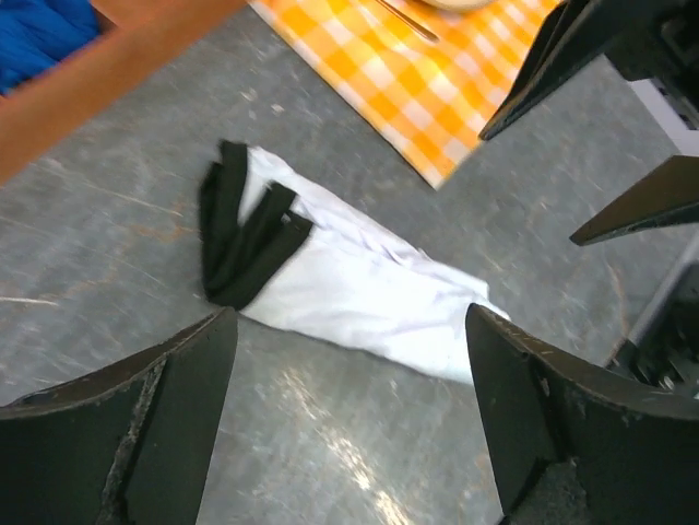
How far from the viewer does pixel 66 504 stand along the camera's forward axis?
66mm

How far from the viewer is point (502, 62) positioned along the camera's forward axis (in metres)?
0.48

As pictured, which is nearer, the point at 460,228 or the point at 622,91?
the point at 460,228

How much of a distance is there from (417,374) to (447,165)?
191mm

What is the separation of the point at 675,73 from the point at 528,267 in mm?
215

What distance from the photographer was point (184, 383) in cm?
10.5

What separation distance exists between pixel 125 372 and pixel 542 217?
0.42 meters

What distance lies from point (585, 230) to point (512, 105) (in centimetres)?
9.9

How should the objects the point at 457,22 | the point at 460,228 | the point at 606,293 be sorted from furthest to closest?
the point at 457,22 → the point at 606,293 → the point at 460,228

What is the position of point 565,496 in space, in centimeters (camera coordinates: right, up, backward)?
(4.0, -4.4, -8.0)

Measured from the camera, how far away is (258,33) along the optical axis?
0.36 meters

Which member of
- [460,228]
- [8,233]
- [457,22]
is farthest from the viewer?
[457,22]

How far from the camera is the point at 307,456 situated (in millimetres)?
269

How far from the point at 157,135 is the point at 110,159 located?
0.04 metres

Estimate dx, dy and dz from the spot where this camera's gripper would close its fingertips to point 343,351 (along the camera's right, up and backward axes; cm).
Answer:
(-0.7, -4.3, -15.1)

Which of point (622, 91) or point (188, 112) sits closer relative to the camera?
point (188, 112)

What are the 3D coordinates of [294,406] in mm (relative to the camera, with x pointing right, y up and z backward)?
(-39, -91, -276)

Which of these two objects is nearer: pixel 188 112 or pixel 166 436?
pixel 166 436

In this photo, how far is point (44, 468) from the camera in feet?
0.19

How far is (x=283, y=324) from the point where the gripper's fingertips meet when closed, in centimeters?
14.1

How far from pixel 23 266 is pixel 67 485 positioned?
23.3 cm

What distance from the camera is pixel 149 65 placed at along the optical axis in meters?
0.30

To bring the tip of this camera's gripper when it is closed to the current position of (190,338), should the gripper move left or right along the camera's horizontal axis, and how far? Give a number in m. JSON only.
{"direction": "left", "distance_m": 0.042}

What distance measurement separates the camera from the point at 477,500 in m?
0.30

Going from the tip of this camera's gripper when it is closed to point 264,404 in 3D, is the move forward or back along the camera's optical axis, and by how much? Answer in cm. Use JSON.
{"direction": "forward", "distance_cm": 12.0}

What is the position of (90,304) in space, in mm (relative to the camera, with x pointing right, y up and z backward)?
(-156, -24, -249)

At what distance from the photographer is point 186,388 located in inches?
4.18
